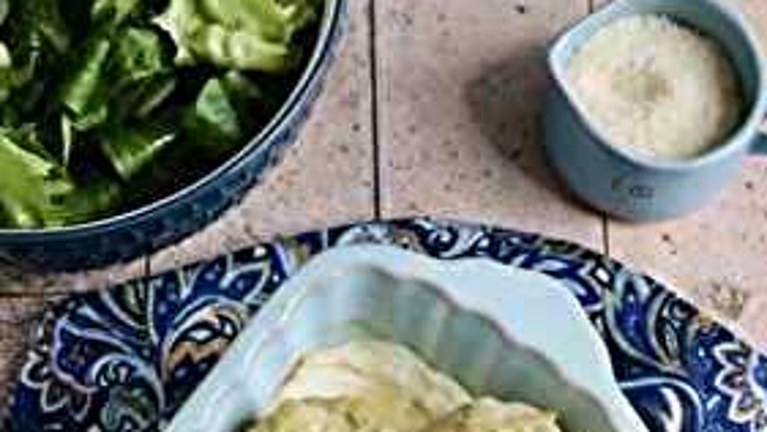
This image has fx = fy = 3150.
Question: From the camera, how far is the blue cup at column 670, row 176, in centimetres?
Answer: 109.9 centimetres

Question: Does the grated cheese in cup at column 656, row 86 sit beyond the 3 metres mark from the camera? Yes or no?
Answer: no

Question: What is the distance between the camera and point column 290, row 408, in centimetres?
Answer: 102.6 centimetres

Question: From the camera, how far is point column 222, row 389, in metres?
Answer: 1.024 metres

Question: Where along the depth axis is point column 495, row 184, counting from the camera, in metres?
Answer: 1.151 metres

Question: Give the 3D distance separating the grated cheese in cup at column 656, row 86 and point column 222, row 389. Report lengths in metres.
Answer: 0.205 metres

